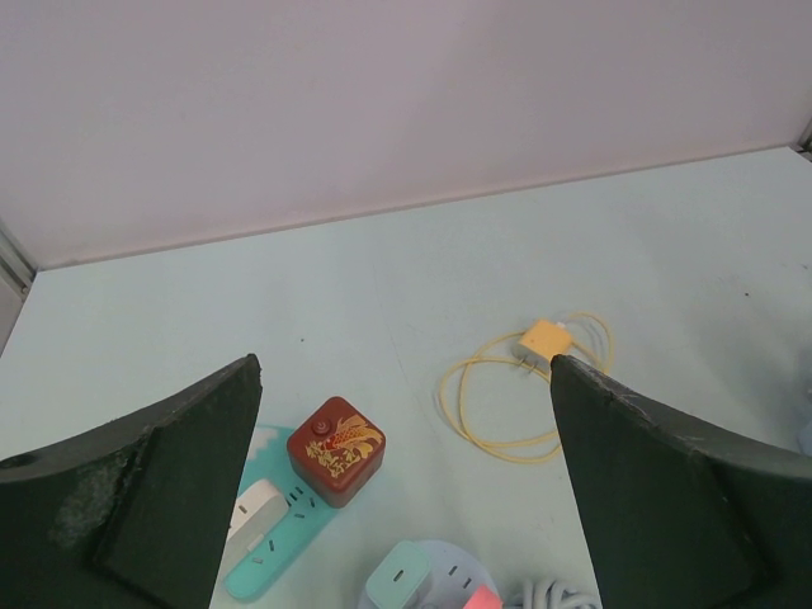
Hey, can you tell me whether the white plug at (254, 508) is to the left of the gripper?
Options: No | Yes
Yes
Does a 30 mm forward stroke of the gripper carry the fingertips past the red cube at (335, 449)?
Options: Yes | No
No
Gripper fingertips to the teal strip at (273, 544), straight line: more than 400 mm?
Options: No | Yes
No
